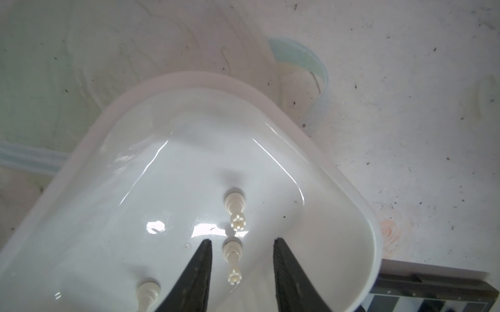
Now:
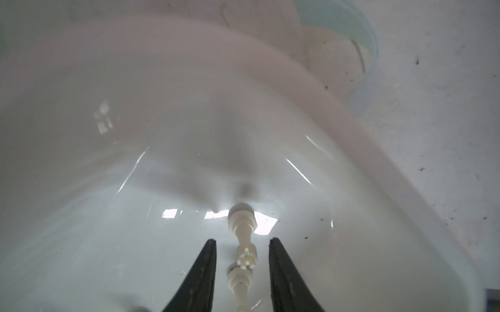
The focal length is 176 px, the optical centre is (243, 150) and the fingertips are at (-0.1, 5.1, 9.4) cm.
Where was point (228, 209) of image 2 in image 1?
[224, 191]
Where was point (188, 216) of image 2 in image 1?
[192, 195]
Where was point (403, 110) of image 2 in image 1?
[349, 119]
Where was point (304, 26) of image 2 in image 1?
[277, 62]
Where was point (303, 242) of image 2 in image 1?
[282, 220]
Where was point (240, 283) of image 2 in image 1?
[232, 252]
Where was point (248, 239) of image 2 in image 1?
[239, 211]
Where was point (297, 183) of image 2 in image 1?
[277, 173]
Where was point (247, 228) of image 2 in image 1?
[238, 204]
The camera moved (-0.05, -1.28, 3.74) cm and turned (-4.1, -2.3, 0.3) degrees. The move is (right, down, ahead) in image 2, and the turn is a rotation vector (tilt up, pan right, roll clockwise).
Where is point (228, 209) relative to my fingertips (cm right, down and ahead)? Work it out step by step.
In image 1: (224, 191)
Lens distortion: small
Corrected for the turn = (224, 191) rotated by (4.1, 2.3, -0.3) degrees = (232, 178)
Parallax in y = 178 - 209 = -31 px
Pixels from centre = 178 - 150 = 28 px
Depth = (focal length × move down - pixels from centre × move ahead) / parallax = (176 × (-1.28) - 28 × 3.74) / (-31) = (-225.28 - 104.72) / (-31) = -330 / (-31) = 10.6 cm
Right of the camera ≈ -0.9 cm
Down from the camera ≈ 3.4 cm
From the fingertips = (right, down, depth) - fingertips = (-0.9, 3.4, 10.6) - (-0.1, 5.1, 9.4) = (-0.8, -1.7, 1.2) cm
Would closing now pinch that exact spot? no
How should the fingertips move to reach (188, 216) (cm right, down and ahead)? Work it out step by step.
In image 1: (192, 195)
Lens distortion: small
Corrected for the turn = (192, 195) rotated by (4.1, 2.3, -0.3) degrees = (200, 182)
Parallax in y = 182 - 216 = -34 px
Pixels from centre = 182 - 150 = 32 px
Depth = (focal length × move down - pixels from centre × move ahead) / parallax = (176 × (-1.28) - 32 × 3.74) / (-34) = (-225.28 - 119.68) / (-34) = -344.96 / (-34) = 10.1 cm
Right of the camera ≈ -3.2 cm
Down from the camera ≈ 3.6 cm
From the fingertips = (right, down, depth) - fingertips = (-3.2, 3.6, 10.1) - (-0.1, 5.1, 9.4) = (-3.1, -1.5, 0.7) cm
Would closing now pinch that exact spot? maybe
